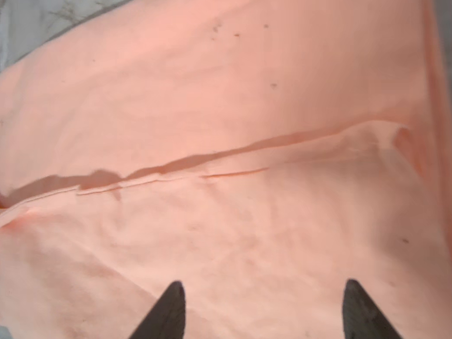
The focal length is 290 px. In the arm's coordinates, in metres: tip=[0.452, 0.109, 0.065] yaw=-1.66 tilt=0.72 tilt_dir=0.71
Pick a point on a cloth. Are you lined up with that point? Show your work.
Cloth: pixel (219, 141)
Where the gripper would land if lowered vertically: (308, 253)
Offset right in the picture ≈ -0.047 m
Offset up in the picture ≈ 0.045 m
Picture right, in the arm's axes = (cos(yaw), sin(yaw)) = (cos(-1.66), sin(-1.66)) = (-0.089, -0.996)
Picture up, in the arm's axes = (-sin(yaw), cos(yaw)) = (0.996, -0.089)
Move = offset right × picture right + offset up × picture up = -0.047 × (-0.089, -0.996) + 0.045 × (0.996, -0.089) = (0.049, 0.043) m
New position = tip + move = (0.452, 0.109) + (0.049, 0.043) = (0.501, 0.152) m
Distance to move = √(0.049² + 0.043²) = 0.065 m
Lined up (within 0.02 m)? 0.065 ≥ 0.02, so no
